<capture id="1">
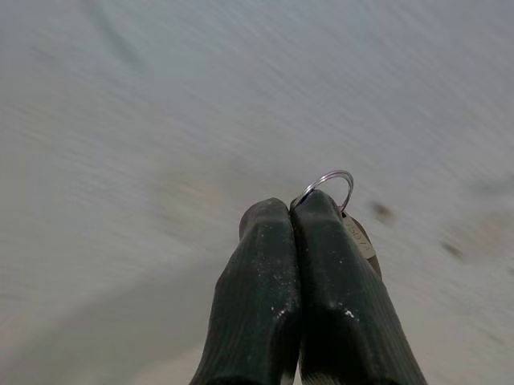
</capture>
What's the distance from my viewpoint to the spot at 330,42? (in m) 0.13 m.
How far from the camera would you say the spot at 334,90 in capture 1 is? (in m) 0.13 m.
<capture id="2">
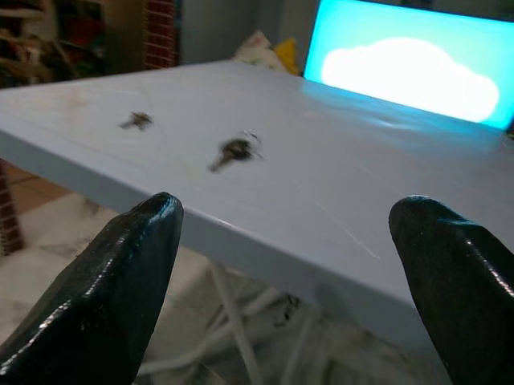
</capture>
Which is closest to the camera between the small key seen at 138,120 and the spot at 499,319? The spot at 499,319.
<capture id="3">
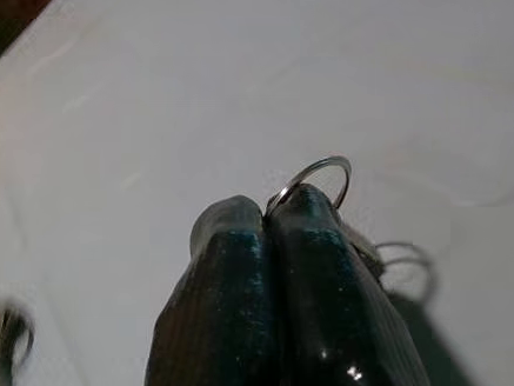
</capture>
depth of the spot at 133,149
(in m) 0.22 m.
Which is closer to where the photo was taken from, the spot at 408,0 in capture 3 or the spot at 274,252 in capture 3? The spot at 274,252 in capture 3.
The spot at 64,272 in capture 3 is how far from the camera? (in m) 0.18 m.
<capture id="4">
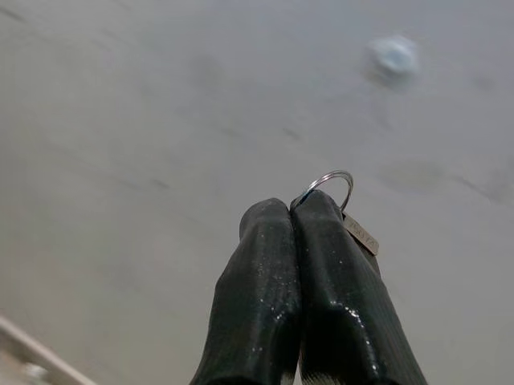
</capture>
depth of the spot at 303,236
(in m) 0.07 m.
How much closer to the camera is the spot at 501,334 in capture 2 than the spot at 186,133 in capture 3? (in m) 0.15 m.
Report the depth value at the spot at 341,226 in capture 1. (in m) 0.07 m.
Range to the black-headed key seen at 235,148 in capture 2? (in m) 0.38 m.
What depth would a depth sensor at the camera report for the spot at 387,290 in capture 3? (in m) 0.12 m.
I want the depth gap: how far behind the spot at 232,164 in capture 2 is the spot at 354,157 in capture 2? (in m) 0.07 m.
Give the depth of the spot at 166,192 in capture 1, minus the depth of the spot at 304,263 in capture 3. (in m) 0.08 m.
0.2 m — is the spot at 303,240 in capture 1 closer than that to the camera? Yes.
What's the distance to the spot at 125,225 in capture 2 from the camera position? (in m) 0.07 m.
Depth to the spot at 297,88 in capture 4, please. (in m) 0.45 m.
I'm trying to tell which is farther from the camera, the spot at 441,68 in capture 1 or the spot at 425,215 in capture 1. The spot at 425,215 in capture 1.
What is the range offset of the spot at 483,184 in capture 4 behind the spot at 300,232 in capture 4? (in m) 0.34 m.
